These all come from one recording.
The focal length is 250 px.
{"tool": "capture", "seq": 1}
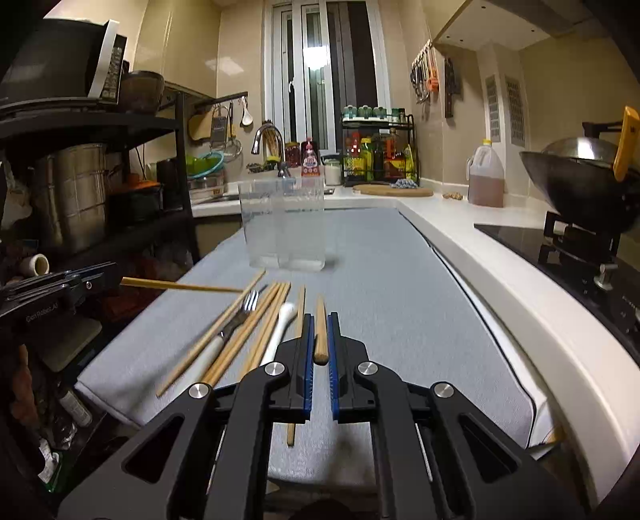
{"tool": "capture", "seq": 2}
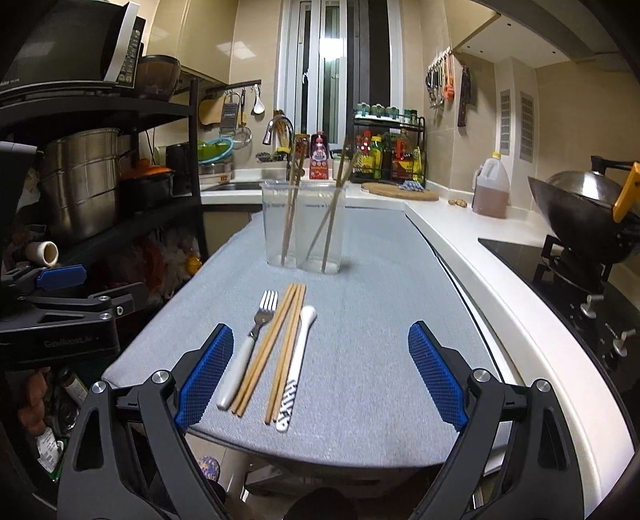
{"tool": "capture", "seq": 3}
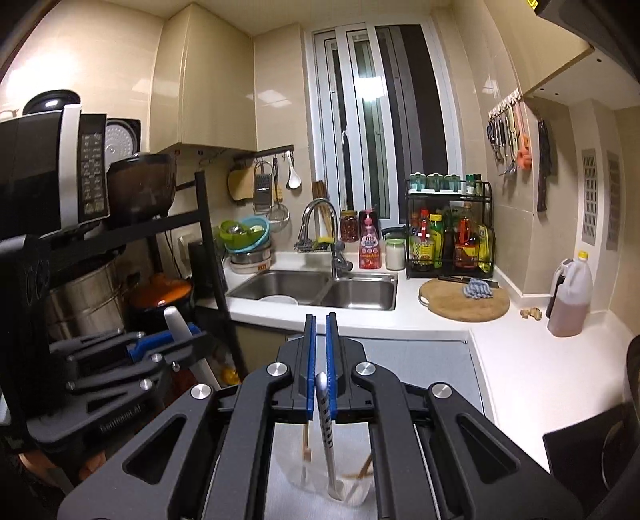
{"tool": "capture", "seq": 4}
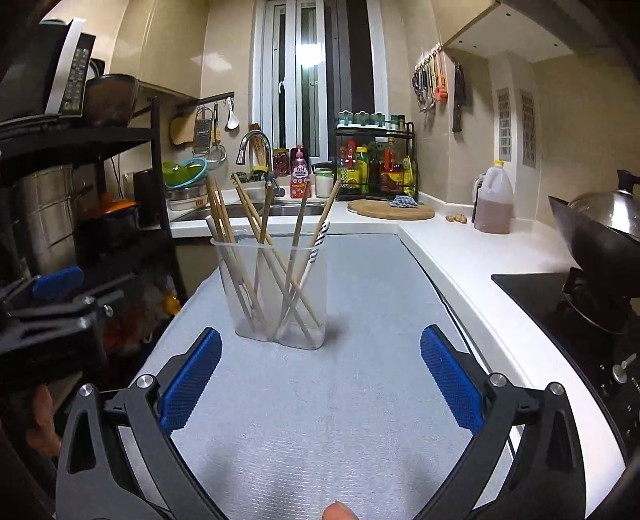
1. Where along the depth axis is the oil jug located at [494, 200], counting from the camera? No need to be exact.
Looks like 25 inches.
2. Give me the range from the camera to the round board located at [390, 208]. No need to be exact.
Depth: 35 inches.
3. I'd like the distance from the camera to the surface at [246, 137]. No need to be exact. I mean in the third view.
It's roughly 45 inches from the lens.
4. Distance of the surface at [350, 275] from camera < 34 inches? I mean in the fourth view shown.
yes
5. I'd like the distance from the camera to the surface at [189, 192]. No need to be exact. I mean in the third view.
Approximately 41 inches.
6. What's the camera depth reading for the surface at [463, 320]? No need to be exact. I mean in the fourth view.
It's 13 inches away.
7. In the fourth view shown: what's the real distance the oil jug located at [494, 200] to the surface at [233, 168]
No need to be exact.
Approximately 49 inches.
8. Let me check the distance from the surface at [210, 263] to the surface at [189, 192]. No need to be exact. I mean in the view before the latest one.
Estimated: 20 inches.
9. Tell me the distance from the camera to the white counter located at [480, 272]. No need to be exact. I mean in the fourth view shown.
Roughly 16 inches from the viewpoint.
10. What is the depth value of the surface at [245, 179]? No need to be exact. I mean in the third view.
It's 51 inches away.
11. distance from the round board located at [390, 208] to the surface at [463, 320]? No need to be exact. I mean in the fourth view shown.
About 24 inches.
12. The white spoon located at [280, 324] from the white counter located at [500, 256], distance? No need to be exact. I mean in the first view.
It comes to 13 inches.
